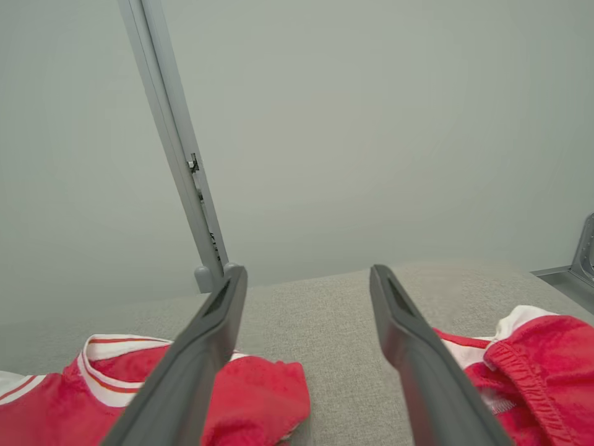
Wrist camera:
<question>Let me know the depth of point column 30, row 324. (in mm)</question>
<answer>400 millimetres</answer>
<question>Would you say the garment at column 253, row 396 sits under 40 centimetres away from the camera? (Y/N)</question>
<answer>Y</answer>
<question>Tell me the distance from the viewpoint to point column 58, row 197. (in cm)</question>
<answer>64.7 centimetres</answer>
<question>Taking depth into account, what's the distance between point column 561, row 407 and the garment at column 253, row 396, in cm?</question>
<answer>18.9 centimetres</answer>
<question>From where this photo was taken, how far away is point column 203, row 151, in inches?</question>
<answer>24.9 inches</answer>
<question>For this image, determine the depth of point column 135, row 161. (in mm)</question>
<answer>633 millimetres</answer>
